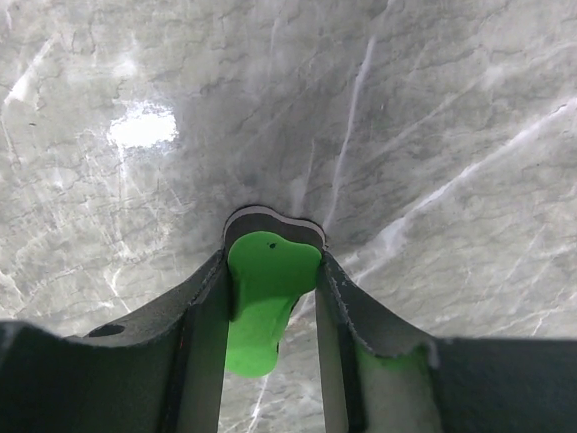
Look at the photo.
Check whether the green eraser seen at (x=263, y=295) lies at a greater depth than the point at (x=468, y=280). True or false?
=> false
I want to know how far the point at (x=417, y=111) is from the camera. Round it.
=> 0.13 meters
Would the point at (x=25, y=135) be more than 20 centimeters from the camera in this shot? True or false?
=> false
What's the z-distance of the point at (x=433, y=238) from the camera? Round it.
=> 0.16 meters
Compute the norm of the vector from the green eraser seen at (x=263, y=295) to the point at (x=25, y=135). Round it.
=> 0.09 meters
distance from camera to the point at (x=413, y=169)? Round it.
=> 0.14 meters
